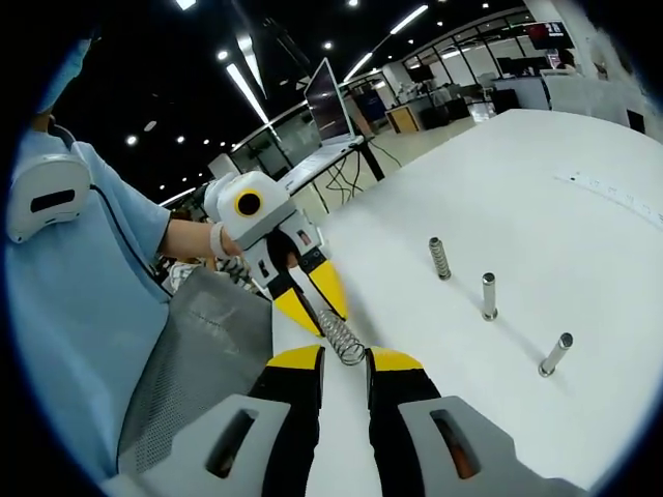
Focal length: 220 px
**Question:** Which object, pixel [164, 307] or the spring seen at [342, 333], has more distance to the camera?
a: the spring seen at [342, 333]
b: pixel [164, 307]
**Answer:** b

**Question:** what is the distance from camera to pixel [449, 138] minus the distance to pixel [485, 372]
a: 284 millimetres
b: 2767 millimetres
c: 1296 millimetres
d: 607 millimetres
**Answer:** b

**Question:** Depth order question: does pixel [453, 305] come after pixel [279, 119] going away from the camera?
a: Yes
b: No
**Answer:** b

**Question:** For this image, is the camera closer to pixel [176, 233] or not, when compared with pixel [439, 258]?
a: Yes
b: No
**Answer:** b

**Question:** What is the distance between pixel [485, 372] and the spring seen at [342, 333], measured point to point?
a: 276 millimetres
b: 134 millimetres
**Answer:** b

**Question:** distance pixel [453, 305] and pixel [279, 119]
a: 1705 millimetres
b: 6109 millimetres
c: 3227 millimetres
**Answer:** b

